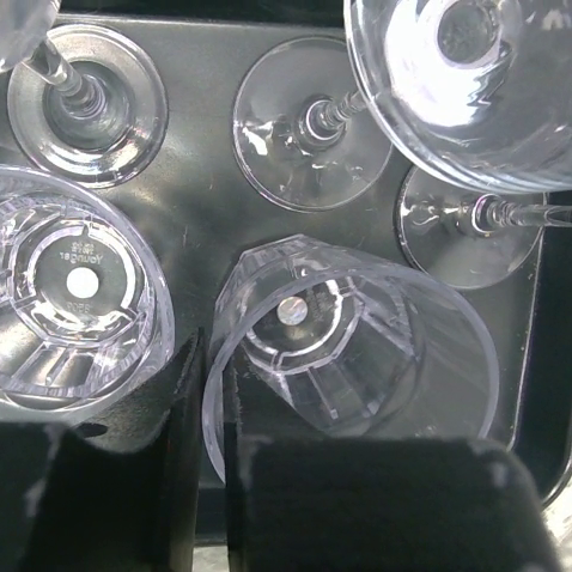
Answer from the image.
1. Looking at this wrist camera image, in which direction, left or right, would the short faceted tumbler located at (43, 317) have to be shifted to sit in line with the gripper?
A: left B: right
B
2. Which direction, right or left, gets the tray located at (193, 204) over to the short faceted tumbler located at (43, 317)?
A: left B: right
A
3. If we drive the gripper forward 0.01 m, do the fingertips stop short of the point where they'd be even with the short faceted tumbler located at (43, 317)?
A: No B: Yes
B
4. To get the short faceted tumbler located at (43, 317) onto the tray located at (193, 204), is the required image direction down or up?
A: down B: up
B
